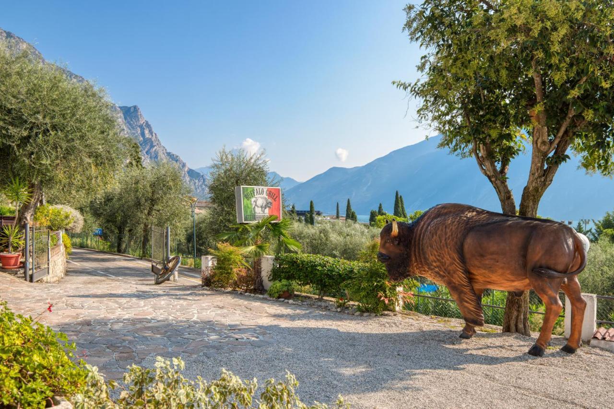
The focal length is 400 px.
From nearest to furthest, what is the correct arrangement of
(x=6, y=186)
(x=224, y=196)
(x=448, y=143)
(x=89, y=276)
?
(x=448, y=143)
(x=6, y=186)
(x=89, y=276)
(x=224, y=196)

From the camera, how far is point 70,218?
22.4 m

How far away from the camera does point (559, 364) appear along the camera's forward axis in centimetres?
604

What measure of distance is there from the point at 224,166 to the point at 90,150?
958cm

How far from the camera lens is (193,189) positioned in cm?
3284

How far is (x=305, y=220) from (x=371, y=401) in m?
49.5

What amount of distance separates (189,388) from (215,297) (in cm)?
982

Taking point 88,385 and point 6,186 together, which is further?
point 6,186

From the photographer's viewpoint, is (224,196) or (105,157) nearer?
(105,157)

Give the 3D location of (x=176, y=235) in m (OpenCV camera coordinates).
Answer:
(-9.95, 2.37, 30.42)

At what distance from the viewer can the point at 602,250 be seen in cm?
1820

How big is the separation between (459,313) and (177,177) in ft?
80.7

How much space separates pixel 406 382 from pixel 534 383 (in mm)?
1691

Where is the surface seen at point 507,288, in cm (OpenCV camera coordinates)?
(332, 139, 662)

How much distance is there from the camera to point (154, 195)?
2941 cm

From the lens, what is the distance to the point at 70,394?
111 inches

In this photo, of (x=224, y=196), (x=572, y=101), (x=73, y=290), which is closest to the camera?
(x=572, y=101)

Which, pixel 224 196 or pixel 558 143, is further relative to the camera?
pixel 224 196

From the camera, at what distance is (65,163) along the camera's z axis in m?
14.9

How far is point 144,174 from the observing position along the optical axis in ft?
97.2

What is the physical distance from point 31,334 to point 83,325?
5.35m

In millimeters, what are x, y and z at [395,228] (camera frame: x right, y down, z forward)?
(1633, 442, 7375)

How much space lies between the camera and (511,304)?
783cm
